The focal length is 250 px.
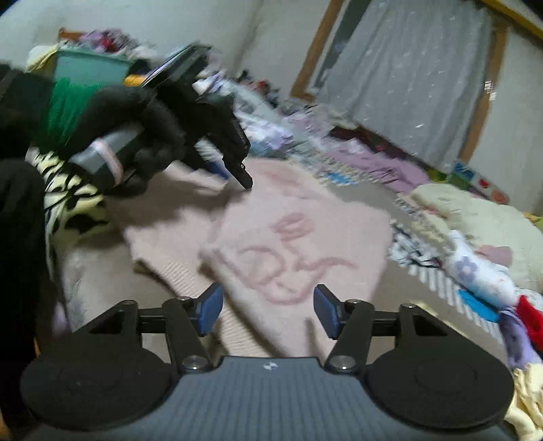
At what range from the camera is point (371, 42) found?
4.701 feet

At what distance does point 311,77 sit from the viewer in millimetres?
1888

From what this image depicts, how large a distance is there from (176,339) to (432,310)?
0.364 m

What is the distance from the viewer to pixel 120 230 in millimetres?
218

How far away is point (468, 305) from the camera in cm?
35.8

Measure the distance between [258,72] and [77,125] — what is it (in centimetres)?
242.7

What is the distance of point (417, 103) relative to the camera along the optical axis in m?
1.392

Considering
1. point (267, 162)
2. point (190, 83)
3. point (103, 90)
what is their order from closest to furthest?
point (103, 90), point (190, 83), point (267, 162)

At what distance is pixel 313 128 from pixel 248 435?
5.434ft

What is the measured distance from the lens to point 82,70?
2.788 ft

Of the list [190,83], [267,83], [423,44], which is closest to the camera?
[190,83]

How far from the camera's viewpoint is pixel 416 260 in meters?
0.452

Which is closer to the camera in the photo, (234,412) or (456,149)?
(234,412)

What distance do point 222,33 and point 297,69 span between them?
0.792 metres

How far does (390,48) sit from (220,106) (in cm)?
194.4

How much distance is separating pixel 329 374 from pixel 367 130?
1.914m

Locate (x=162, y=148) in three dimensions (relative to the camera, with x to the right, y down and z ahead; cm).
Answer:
(-9.6, -7.3, 20.5)

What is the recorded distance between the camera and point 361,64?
1.526 meters

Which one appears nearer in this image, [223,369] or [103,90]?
[223,369]

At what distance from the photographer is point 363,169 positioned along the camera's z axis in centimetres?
132.6

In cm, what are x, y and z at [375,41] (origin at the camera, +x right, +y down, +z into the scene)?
(81.6, -144.1, 141.2)

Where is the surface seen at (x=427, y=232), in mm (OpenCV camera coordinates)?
(515, 11, 708)

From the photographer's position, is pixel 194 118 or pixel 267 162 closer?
pixel 194 118
